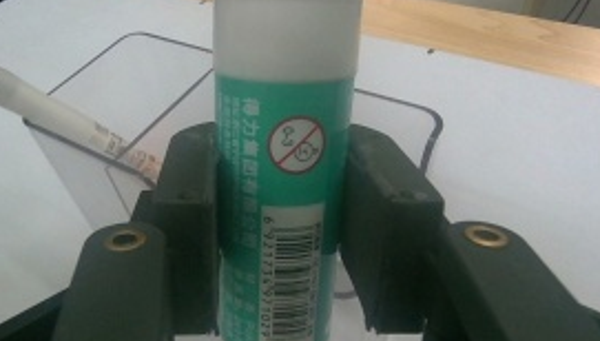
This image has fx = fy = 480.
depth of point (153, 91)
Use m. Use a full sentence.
The distance from the camera to point (153, 91) is 0.201m.

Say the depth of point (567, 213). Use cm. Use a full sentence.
Point (567, 213) lies at roughly 24.5cm from the camera.

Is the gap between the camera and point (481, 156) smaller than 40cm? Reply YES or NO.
YES.

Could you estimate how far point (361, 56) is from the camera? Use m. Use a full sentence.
From the viewpoint of this photo, point (361, 56) is 0.343m away.

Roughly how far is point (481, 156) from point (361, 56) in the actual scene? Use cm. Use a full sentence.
Point (481, 156) and point (361, 56) are 11.4cm apart.

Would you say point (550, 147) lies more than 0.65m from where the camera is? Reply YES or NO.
NO.

